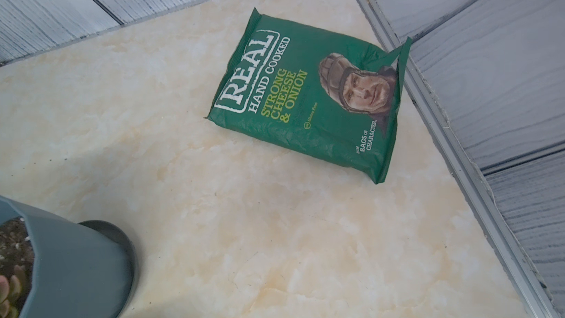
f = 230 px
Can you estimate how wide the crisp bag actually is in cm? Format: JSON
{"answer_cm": 24.3}
